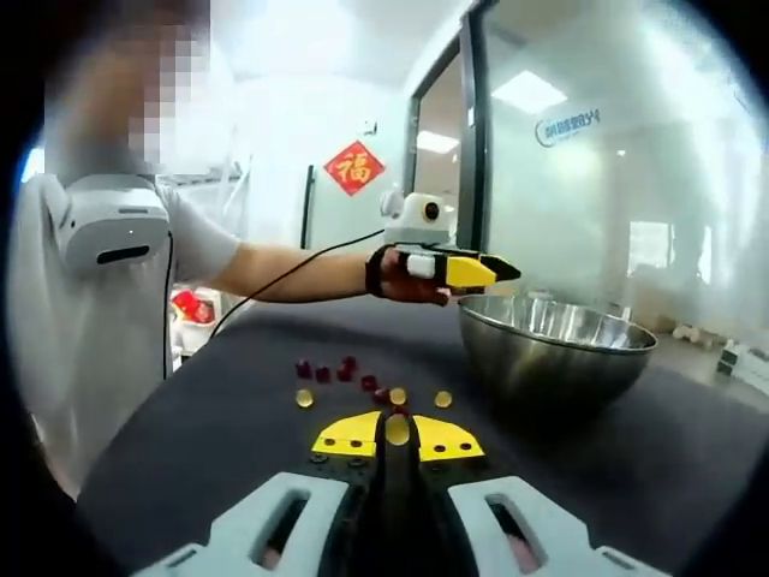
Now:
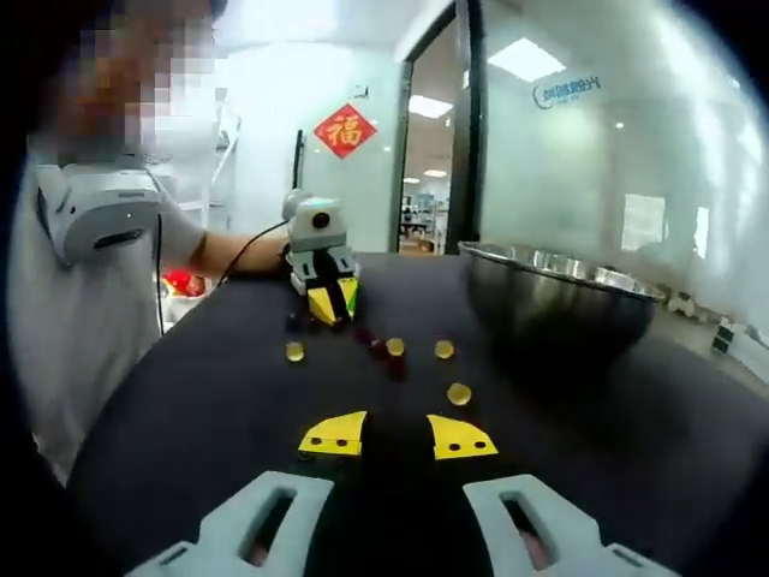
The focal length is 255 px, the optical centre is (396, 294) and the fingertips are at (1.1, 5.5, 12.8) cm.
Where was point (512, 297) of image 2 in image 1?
[506, 356]
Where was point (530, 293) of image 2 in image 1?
[522, 355]
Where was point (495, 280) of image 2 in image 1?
[491, 342]
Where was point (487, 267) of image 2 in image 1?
[483, 328]
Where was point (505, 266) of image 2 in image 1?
[499, 330]
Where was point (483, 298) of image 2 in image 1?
[480, 355]
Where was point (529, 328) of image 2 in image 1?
[521, 384]
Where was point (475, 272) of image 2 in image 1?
[472, 332]
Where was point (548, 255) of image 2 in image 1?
[547, 302]
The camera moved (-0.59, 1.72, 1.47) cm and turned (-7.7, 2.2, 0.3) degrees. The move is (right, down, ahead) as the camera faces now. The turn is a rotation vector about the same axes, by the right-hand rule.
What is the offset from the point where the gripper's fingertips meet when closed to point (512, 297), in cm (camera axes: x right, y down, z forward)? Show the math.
Same point in image 1: (506, 356)
Lens distortion: too large to triangulate
Depth by eye ≈ 15.1 cm
Right of the camera ≈ 7.4 cm
Down from the camera ≈ 0.2 cm
From the fingertips = (right, down, depth) - fingertips = (7.4, 0.2, 15.1) - (1.1, 5.5, 12.8) = (6.3, -5.3, 2.3) cm
Between the fingers? no
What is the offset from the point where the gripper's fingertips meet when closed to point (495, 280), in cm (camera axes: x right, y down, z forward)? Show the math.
Same point in image 1: (491, 342)
Lens distortion: too large to triangulate
Depth by eye ≈ 15.8 cm
Right of the camera ≈ 6.5 cm
Down from the camera ≈ -0.9 cm
From the fingertips = (right, down, depth) - fingertips = (6.5, -0.9, 15.8) - (1.1, 5.5, 12.8) = (5.4, -6.4, 3.0) cm
Between the fingers? no
